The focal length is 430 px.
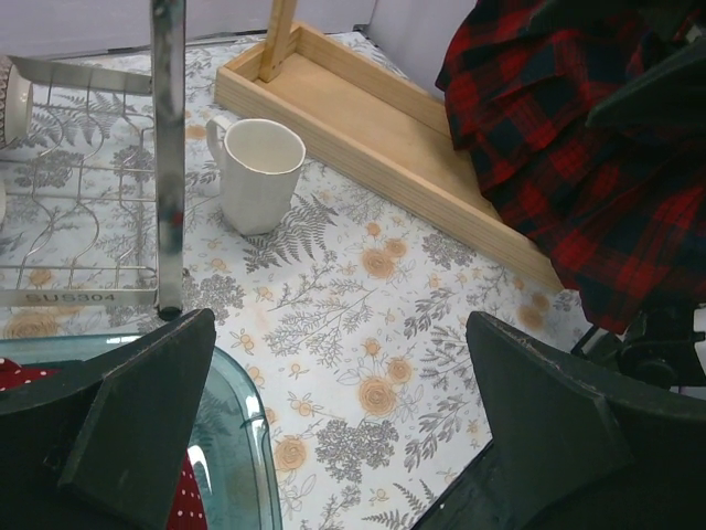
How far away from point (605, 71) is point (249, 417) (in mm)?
528

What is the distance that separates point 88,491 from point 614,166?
57.6 centimetres

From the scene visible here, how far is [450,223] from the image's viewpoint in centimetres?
60.2

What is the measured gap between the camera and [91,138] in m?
0.519

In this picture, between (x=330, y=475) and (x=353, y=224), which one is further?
(x=353, y=224)

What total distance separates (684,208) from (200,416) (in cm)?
49.3

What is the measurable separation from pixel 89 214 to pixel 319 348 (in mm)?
284

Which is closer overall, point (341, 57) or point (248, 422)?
point (248, 422)

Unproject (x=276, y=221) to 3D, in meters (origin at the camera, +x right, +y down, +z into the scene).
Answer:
(-0.078, -0.055, 0.500)

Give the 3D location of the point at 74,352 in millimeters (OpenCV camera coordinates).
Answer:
(-192, 59, 304)

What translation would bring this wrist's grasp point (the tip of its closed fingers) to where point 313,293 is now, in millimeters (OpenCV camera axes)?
(-33, 9, 342)

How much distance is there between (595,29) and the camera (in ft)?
1.649

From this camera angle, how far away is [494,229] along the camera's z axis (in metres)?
0.580

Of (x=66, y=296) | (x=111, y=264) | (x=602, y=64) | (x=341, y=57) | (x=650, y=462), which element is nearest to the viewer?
(x=650, y=462)

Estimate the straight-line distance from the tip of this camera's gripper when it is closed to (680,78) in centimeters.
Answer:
22.8

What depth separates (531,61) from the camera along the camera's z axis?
1.832 ft

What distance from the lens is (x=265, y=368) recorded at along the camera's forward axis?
0.424 meters

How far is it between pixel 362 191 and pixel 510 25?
0.298m

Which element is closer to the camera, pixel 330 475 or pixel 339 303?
pixel 330 475

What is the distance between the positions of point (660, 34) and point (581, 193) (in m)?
0.278

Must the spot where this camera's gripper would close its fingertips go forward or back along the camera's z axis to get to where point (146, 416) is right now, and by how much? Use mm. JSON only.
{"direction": "back", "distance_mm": 49}

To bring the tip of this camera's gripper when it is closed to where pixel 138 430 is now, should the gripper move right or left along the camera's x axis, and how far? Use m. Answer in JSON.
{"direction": "left", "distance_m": 0.045}

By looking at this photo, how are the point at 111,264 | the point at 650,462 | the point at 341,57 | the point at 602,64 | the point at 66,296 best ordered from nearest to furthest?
1. the point at 650,462
2. the point at 66,296
3. the point at 111,264
4. the point at 602,64
5. the point at 341,57

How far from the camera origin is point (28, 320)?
381mm

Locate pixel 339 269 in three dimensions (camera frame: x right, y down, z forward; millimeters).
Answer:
(-6, 1, 522)

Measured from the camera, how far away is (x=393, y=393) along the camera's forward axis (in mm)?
451

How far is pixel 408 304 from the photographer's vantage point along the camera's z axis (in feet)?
1.723
